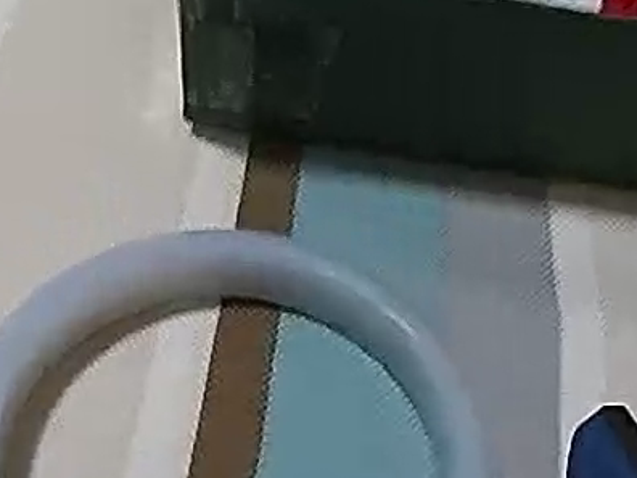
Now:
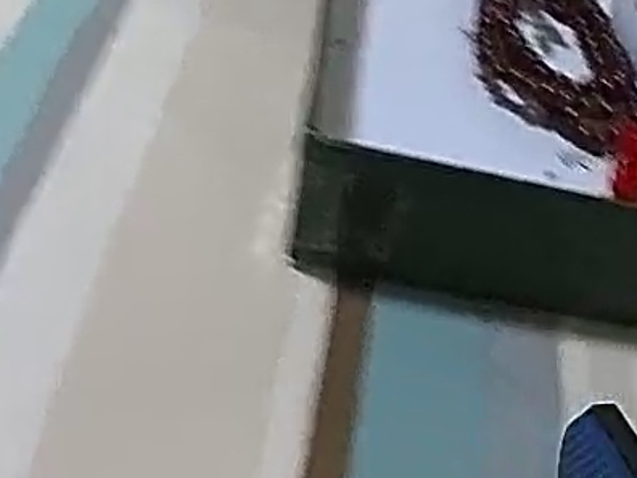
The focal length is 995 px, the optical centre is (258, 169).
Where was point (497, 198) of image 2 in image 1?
[458, 27]
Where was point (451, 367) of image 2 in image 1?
[405, 252]
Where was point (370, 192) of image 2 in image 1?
[289, 34]
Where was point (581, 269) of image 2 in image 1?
[571, 120]
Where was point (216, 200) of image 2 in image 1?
[98, 58]
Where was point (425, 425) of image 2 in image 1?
[371, 332]
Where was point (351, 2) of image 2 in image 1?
out of view
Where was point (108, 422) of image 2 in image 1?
out of view
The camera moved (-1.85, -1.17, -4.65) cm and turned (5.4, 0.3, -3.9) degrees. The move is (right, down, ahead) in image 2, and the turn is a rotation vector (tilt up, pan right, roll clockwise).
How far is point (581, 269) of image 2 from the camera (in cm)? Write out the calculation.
Match in image 1: (571, 120)
Lens distortion: too large to triangulate
Estimated depth ~ 19.3 cm
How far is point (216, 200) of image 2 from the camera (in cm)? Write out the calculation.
Match in image 1: (98, 58)
Lens distortion: small
Corrected for the turn = (98, 58) rotated by (-5.4, -0.3, 3.9) degrees = (98, 141)
Shift in x = 98 - 216 = -118 px
Pixels from centre = 98 - 258 = -160 px
Depth = (focal length * move right - pixels from centre * move ahead) / shift = (995 * (-1.85) - (-160) * (-4.65)) / (-118) = (-1840.75 - 744) / (-118) = -2584.75 / (-118) = 21.9 cm
